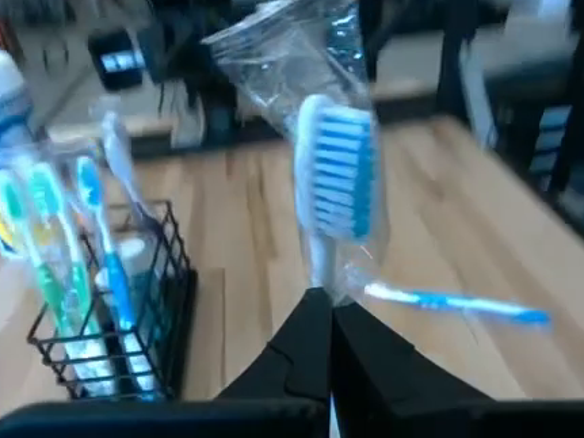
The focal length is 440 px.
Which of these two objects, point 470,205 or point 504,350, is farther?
point 470,205

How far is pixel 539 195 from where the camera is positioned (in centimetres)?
58.2

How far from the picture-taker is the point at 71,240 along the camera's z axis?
278mm

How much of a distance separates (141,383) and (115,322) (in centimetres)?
5.3

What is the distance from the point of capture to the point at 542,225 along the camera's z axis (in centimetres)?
52.9

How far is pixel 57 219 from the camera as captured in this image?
0.279m

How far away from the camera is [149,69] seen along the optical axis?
1.505 feet

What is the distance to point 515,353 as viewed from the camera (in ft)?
1.257

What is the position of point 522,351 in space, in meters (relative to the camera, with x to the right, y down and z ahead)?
(0.203, 0.117, 0.382)

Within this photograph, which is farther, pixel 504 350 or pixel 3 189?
pixel 504 350

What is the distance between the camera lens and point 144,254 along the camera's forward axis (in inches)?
13.83

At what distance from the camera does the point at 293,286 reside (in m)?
0.484

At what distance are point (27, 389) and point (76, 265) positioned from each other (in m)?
0.204

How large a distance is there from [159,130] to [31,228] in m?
0.537

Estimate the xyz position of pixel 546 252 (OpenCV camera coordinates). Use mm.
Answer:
(284, 38, 489)

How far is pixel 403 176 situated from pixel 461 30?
23.1 cm

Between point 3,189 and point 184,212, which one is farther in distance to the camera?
point 184,212
